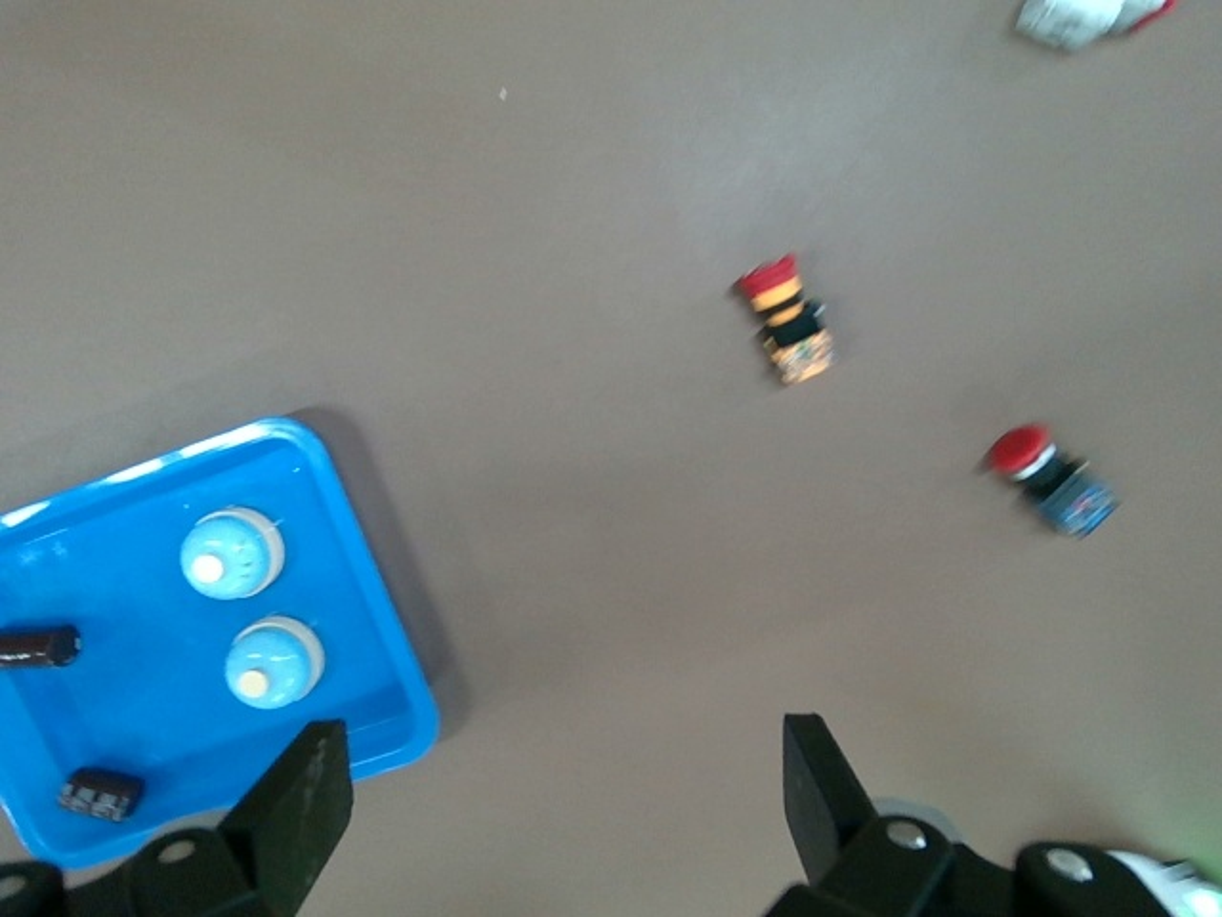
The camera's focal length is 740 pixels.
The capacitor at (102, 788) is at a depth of 53 cm.
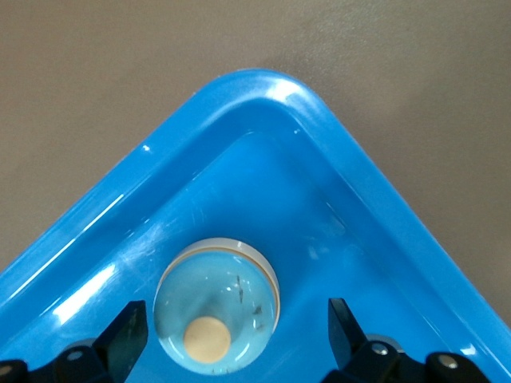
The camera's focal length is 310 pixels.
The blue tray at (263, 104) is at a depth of 13 cm.
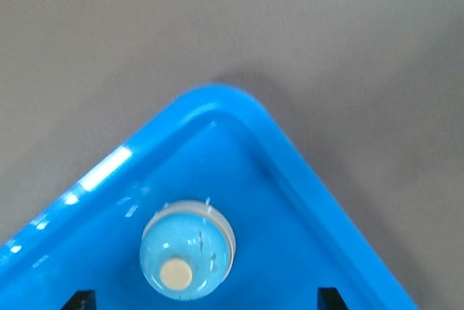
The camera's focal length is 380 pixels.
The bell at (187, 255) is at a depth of 23 cm.
